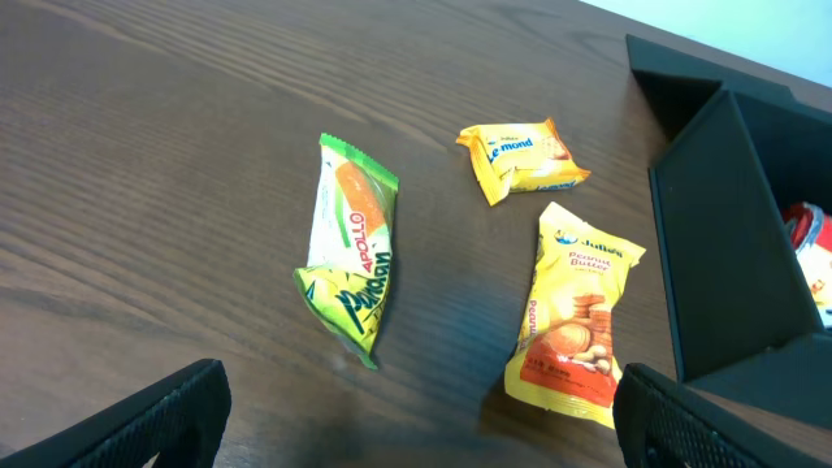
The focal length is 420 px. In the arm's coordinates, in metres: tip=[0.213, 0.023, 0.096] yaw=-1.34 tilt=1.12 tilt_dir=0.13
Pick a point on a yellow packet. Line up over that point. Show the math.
Yellow packet: pixel (562, 368)
Spot straight below the gripper: (364, 463)
Error right in the picture ≈ 0.086 m
Error up in the picture ≈ 0.039 m
Picture right, in the arm's axes = (cos(yaw), sin(yaw)) = (cos(-1.34), sin(-1.34)) = (0.229, -0.973)
Picture up, in the arm's axes = (-sin(yaw), cos(yaw)) = (0.973, 0.229)
Move = error right × picture right + error up × picture up = 0.086 × (0.229, -0.973) + 0.039 × (0.973, 0.229) = (0.058, -0.075) m
Target = tip + move = (0.213, 0.023) + (0.058, -0.075) = (0.271, -0.052) m
Length of the move = √(0.058² + (-0.075)²) = 0.095 m
Lined up before the move (within 0.02 m)? 0.095 ≥ 0.02, so no
